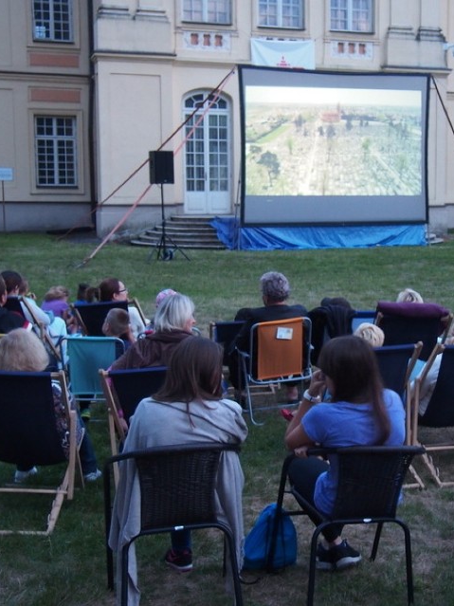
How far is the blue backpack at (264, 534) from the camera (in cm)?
373.6
